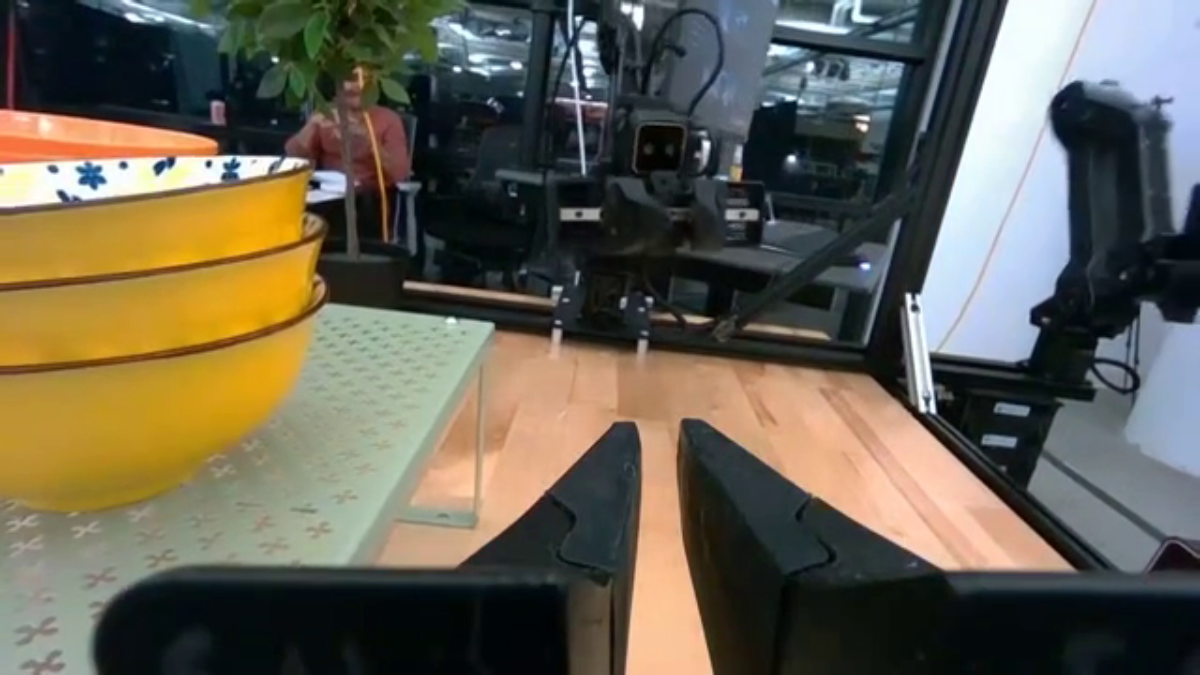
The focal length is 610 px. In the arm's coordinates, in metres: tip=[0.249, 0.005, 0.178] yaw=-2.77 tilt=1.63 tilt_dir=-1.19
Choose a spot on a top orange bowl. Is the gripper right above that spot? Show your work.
Top orange bowl: at (40, 137)
Going straight down, the gripper lands: below the picture
Offset right in the picture ≈ -0.236 m
Offset up in the picture ≈ 0.147 m
Picture right, in the arm's axes = (cos(yaw), sin(yaw)) = (cos(-2.77), sin(-2.77)) = (-0.932, -0.363)
Picture up, in the arm's axes = (-sin(yaw), cos(yaw)) = (0.363, -0.932)
Move = offset right · picture right + offset up · picture up = -0.236 · (-0.932, -0.363) + 0.147 · (0.363, -0.932) = (0.273, -0.051) m
Target = tip + move = (0.249, 0.005) + (0.273, -0.051) = (0.522, -0.046) m
Length of the move = √(0.273² + (-0.051)²) = 0.278 m
Lined up (within 0.02 m)? 0.278 ≥ 0.02, so no
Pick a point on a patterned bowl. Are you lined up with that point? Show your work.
Patterned bowl: at (135, 312)
Going straight down, the gripper lands: below the picture
Offset right in the picture ≈ -0.113 m
Offset up in the picture ≈ 0.027 m
Picture right, in the arm's axes = (cos(yaw), sin(yaw)) = (cos(-2.77), sin(-2.77)) = (-0.932, -0.363)
Picture up, in the arm's axes = (-sin(yaw), cos(yaw)) = (0.363, -0.932)
Move = offset right · picture right + offset up · picture up = -0.113 · (-0.932, -0.363) + 0.027 · (0.363, -0.932) = (0.115, 0.016) m
Target = tip + move = (0.249, 0.005) + (0.115, 0.016) = (0.364, 0.021) m
Length of the move = √(0.115² + 0.016²) = 0.116 m
Lined up (within 0.02 m)? 0.116 ≥ 0.02, so no
